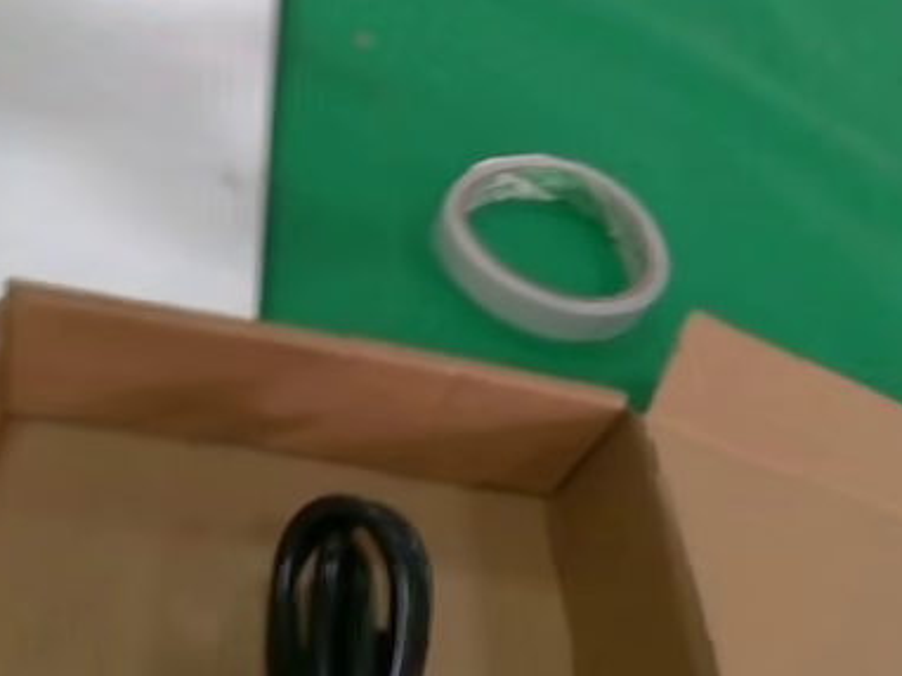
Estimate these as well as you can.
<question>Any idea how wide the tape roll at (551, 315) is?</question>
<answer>9.1cm.</answer>
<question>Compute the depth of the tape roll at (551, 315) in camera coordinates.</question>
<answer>34.3cm.</answer>
